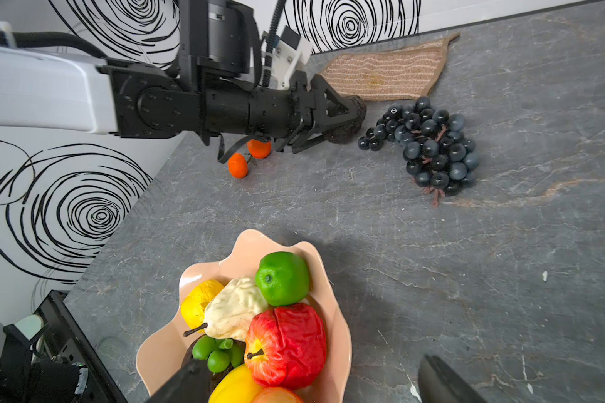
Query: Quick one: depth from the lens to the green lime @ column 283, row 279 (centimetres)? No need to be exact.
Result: 23 centimetres
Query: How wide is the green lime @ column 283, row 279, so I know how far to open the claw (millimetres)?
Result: 50 millimetres
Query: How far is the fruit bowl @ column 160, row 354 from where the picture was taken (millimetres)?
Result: 300 millimetres
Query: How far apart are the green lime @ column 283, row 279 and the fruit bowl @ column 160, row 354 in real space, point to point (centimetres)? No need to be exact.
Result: 19 centimetres
